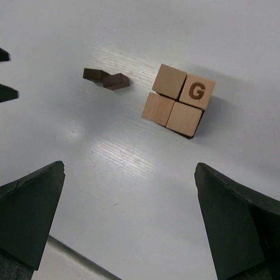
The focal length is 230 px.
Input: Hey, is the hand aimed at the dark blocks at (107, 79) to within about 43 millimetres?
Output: No.
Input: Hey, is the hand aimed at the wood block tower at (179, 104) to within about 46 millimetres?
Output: No.
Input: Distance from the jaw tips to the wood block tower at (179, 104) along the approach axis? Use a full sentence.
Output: Counting only the direction the gripper points, the wood block tower at (179, 104) is ahead of the jaw tips by 105 millimetres.
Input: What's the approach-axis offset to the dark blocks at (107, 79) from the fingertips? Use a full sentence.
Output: Only counting the approach direction, the dark blocks at (107, 79) is forward of the fingertip plane by 182 millimetres.
